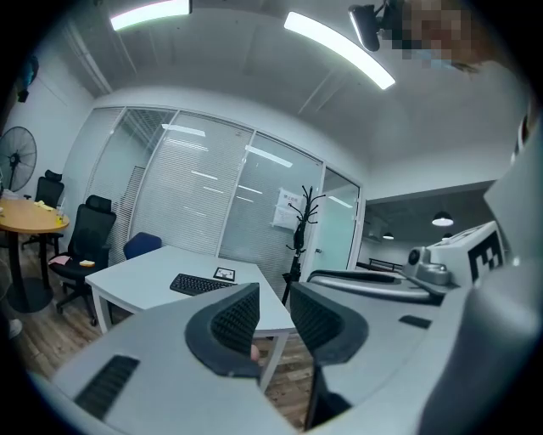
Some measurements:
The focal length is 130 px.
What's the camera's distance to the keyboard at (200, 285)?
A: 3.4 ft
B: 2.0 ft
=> B
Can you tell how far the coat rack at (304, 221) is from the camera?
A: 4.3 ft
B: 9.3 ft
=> A
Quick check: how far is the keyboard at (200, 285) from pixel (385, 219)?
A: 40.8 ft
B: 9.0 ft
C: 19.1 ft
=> C
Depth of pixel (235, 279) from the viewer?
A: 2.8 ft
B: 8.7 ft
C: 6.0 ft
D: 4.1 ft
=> A
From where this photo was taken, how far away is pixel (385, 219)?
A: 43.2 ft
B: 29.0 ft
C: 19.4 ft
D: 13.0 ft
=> D
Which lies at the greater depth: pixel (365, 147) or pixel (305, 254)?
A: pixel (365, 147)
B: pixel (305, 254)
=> A
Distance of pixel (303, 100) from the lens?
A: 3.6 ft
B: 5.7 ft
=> B
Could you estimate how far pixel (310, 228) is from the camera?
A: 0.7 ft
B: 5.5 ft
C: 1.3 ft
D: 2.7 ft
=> B
